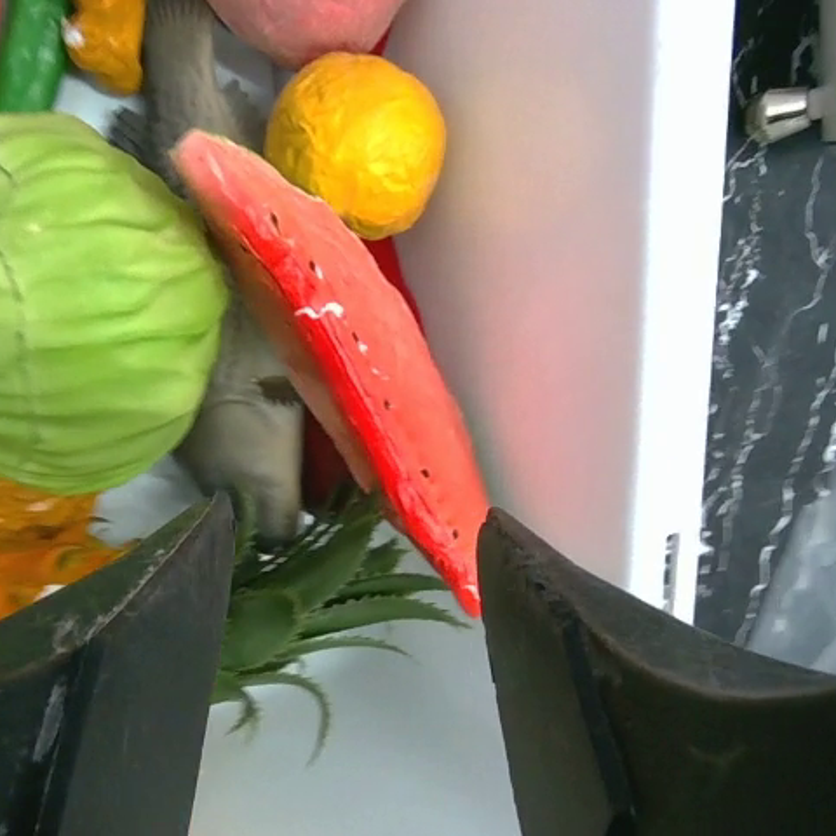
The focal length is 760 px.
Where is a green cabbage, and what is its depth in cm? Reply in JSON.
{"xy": [39, 251], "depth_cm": 16.1}
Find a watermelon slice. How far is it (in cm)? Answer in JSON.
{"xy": [335, 317], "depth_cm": 19.7}
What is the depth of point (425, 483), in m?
0.210
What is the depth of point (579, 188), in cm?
19.6
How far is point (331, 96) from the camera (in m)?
0.212
